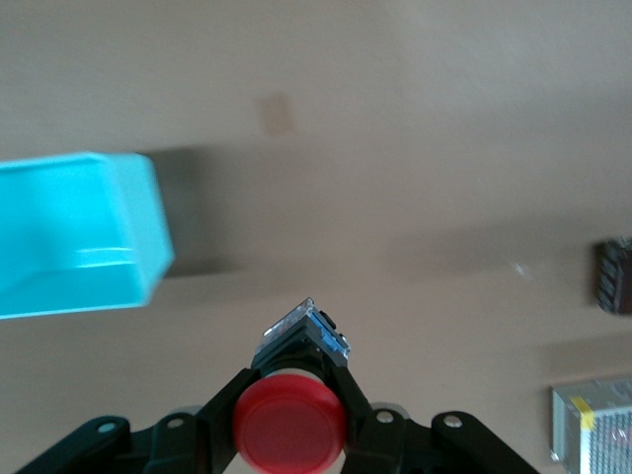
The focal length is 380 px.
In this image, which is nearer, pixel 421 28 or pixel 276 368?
pixel 276 368

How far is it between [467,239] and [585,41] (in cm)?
16.5

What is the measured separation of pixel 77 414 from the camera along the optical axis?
389 mm

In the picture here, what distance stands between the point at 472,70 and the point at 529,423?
34.4 cm

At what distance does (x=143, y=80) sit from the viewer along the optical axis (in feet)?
0.94

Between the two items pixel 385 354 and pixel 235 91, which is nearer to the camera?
pixel 235 91

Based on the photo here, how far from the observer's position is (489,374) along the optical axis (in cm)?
36.8

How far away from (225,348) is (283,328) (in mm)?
203

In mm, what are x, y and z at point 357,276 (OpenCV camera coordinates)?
(34, 30, 336)

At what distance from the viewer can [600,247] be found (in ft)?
1.07

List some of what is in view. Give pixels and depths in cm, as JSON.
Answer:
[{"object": "cyan bin", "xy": [79, 233], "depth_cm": 32.6}, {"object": "red-capped push-button", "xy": [289, 424], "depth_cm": 12.3}]

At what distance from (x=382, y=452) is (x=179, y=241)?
0.908 feet

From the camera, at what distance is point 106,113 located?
29.4 cm

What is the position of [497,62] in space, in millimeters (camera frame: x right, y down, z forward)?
(132, -132, 280)

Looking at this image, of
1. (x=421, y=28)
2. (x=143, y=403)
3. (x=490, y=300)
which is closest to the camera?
(x=421, y=28)

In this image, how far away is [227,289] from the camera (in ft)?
1.12

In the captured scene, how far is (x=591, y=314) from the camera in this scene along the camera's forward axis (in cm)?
34.7

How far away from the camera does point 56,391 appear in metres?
0.38
